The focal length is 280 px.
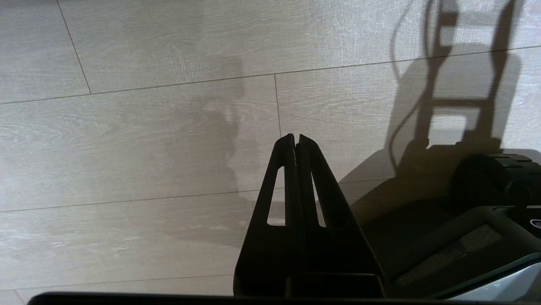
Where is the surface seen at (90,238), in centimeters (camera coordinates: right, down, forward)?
(-36.3, 16.7, 54.4)

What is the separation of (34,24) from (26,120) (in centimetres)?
15.6

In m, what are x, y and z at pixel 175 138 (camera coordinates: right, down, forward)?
(-0.159, -0.028, 0.454)

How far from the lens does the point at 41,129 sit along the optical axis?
452 millimetres

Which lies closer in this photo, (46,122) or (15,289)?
(46,122)

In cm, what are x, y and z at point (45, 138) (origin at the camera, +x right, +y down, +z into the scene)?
(-38.1, -2.8, 45.8)

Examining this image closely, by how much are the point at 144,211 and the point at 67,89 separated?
240mm

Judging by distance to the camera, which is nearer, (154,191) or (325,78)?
(325,78)

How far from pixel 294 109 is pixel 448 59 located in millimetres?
235

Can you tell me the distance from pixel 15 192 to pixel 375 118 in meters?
0.66

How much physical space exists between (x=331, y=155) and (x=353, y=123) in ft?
0.21

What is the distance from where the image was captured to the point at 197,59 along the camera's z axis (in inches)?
15.88

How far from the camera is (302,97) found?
0.42m

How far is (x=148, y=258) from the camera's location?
56.0cm

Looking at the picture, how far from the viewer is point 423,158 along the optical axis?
0.47 meters

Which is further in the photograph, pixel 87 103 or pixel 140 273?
pixel 140 273

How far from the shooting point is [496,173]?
0.38 m

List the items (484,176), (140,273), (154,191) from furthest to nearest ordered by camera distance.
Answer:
(140,273) > (154,191) > (484,176)

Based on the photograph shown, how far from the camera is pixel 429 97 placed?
42.3cm

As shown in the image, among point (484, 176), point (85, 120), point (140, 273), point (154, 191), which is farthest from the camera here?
point (140, 273)

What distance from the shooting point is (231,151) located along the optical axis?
462 millimetres

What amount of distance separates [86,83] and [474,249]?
1.810 ft

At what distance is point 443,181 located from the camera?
0.48m
